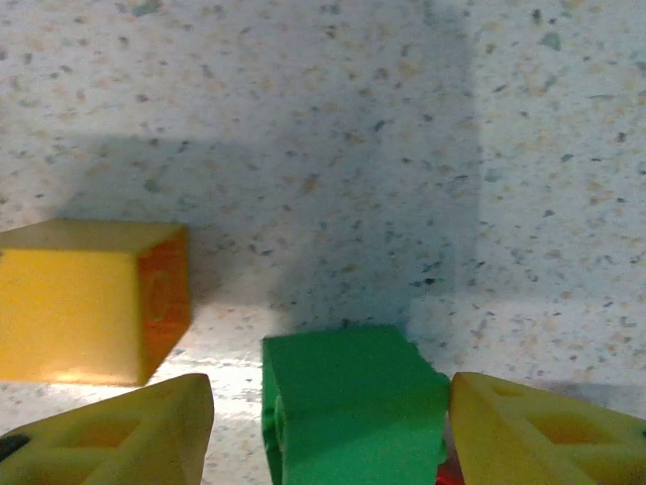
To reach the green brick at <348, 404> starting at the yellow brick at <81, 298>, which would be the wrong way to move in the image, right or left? left
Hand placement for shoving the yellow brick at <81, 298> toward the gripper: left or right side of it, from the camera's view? left
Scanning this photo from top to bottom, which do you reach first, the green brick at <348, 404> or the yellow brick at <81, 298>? the yellow brick
